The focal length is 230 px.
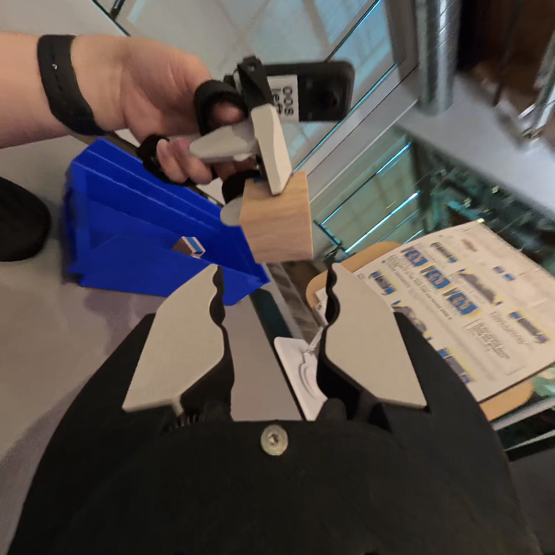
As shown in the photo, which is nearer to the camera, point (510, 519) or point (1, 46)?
point (510, 519)

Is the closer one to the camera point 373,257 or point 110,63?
point 110,63

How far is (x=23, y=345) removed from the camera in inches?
8.20

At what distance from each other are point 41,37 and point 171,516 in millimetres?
299

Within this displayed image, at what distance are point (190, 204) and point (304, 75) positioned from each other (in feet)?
1.139

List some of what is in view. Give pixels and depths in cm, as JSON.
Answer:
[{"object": "board", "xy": [450, 315], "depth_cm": 40.7}, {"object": "white stand", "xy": [300, 375], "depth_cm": 51.2}]

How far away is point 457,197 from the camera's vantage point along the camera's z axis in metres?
3.806

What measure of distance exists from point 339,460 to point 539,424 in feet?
15.995

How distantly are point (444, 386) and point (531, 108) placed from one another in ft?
11.403

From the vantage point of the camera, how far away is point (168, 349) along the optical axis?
3.00 inches

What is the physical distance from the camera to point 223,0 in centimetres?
193.2

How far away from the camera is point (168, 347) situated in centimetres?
7.7

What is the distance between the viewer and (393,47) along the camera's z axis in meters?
2.720

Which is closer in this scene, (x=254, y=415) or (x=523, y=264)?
(x=254, y=415)

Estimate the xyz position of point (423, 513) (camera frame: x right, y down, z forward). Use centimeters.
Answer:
(2.5, 4.1, 4.1)

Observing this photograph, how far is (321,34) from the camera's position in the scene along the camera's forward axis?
2.376m

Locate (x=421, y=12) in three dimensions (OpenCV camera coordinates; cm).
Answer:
(125.6, -231.6, 203.8)

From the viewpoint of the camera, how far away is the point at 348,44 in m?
2.548
